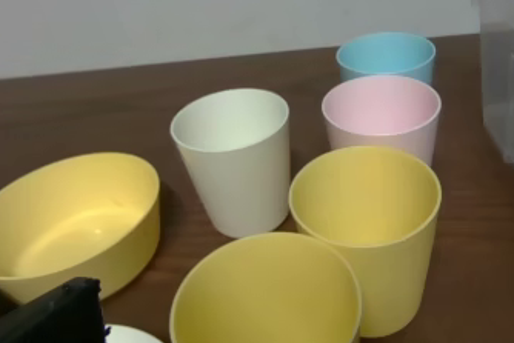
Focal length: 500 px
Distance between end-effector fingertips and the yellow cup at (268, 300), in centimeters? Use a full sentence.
Distance from the claw tips to the yellow cup at (268, 300) is estimated at 15.9 centimeters.
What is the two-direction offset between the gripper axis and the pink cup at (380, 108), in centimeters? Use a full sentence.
In the gripper's frame, pointing the fingers straight at the pink cup at (380, 108) calls for a shift of 3.5 centimeters right and 7.5 centimeters down.
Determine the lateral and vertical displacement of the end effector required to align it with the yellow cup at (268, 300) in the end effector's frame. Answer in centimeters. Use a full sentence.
Aligning the claw with the yellow cup at (268, 300) in the tool frame takes 3.0 centimeters left and 11.1 centimeters down.
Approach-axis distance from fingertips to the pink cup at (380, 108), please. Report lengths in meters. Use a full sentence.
Only counting the approach direction, the pink cup at (380, 108) is forward of the fingertip plane by 0.254 meters.
